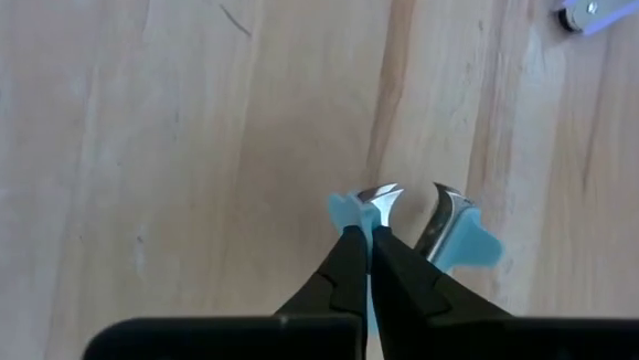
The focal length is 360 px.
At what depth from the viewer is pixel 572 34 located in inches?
6.36

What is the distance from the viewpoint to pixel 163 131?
0.112 metres

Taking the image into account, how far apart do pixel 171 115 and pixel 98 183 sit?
29 millimetres

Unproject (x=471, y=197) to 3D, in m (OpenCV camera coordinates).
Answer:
(0.064, 0.007, 0.148)

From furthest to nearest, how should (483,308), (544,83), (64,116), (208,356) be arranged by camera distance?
(544,83), (64,116), (483,308), (208,356)

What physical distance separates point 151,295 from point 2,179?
0.170 feet

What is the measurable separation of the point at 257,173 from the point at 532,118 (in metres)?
0.124

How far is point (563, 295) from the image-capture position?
16.6 centimetres

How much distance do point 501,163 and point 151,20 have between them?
0.143 metres

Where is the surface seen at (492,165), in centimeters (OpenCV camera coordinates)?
(7.5, -0.6, 15.0)

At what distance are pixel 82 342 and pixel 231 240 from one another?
0.168 ft

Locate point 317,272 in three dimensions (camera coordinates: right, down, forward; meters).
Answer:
(0.000, 0.020, 0.076)

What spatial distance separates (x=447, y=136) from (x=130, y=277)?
0.406 feet

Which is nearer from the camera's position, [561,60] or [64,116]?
[64,116]

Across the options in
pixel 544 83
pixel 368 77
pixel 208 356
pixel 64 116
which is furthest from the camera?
pixel 544 83

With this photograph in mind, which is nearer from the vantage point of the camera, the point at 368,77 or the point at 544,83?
the point at 368,77

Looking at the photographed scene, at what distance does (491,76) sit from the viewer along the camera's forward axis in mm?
149

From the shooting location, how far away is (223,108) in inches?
4.61

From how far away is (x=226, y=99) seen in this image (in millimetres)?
117

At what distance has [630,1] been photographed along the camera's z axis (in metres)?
0.149

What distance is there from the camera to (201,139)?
115mm

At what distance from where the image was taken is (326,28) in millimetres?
126

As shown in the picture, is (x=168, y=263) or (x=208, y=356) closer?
(x=208, y=356)
